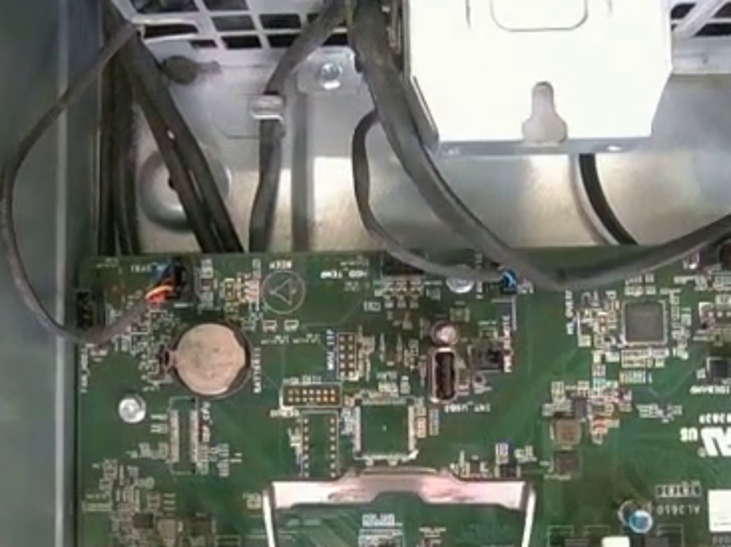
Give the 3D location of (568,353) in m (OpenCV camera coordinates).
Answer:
(0.057, 0.023, 0.224)

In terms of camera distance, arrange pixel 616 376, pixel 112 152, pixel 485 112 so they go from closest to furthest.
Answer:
pixel 485 112 → pixel 616 376 → pixel 112 152

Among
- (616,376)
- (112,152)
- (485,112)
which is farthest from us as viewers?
(112,152)

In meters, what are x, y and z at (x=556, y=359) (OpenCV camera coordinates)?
(0.054, 0.024, 0.224)

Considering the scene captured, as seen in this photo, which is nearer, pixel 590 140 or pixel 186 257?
pixel 590 140

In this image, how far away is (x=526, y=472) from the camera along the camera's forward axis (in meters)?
0.221

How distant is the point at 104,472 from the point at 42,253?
0.065 metres

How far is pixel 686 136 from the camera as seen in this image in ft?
0.799

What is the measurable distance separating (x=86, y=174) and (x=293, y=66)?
0.231 ft

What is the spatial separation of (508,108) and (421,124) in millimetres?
17

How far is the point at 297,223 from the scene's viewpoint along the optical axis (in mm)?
243

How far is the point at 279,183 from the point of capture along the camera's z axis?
0.805 ft

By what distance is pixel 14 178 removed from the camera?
19.1 cm

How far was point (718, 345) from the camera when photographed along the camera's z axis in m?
0.223

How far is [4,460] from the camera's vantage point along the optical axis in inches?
7.36

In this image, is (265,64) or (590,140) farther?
(265,64)

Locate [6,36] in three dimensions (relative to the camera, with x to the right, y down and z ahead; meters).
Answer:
(-0.089, -0.059, 0.196)

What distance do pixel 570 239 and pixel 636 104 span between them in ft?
0.314

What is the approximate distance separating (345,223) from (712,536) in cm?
13.7

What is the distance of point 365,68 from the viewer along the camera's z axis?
0.163 m

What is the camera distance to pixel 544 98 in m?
0.150

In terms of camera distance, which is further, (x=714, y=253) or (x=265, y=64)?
(x=265, y=64)

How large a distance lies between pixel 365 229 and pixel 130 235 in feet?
0.237
